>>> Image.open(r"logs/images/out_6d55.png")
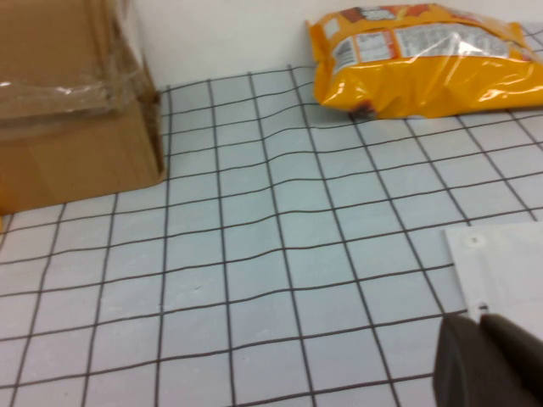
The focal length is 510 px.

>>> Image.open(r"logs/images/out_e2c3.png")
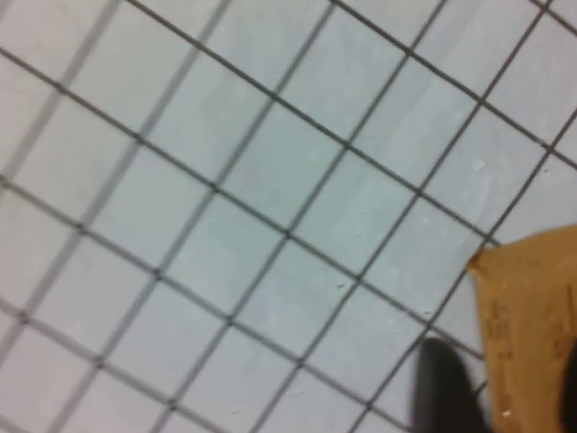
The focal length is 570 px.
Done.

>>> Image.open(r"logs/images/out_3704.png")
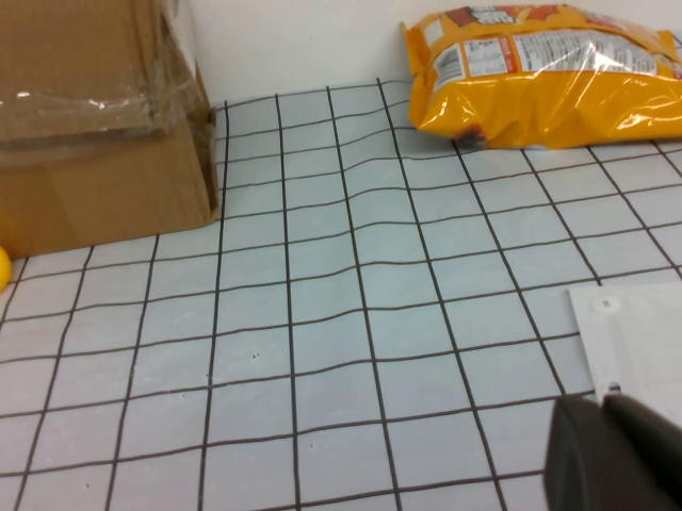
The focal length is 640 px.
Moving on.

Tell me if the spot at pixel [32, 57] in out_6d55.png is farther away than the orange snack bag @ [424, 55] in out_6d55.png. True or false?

False.

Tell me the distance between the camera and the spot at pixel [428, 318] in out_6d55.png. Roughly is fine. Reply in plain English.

Approximately 0.32 m.

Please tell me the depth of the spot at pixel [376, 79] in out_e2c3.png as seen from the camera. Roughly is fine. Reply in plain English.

0.25 m from the camera.

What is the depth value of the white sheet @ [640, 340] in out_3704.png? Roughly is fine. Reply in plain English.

0.34 m or so.

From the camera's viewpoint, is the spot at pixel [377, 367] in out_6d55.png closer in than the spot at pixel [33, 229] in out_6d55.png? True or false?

True.

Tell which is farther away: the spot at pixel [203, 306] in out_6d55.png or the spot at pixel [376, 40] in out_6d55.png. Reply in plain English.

My answer is the spot at pixel [376, 40] in out_6d55.png.

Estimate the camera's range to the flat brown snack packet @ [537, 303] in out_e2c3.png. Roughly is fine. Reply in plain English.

It's 0.26 m away.

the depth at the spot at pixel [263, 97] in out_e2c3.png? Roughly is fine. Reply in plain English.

Approximately 0.25 m.

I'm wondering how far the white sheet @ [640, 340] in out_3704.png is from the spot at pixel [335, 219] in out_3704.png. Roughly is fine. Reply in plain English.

Close to 0.20 m.

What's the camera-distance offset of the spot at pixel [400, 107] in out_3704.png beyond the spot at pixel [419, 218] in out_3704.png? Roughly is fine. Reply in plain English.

It's 0.10 m farther away.

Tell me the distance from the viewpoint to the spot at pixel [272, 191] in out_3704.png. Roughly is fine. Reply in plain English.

The depth is 0.46 m.

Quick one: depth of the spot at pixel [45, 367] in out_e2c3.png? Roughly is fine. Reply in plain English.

The depth is 0.26 m.

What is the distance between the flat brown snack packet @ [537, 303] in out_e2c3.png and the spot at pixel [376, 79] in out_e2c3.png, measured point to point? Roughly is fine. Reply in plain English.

About 0.12 m.

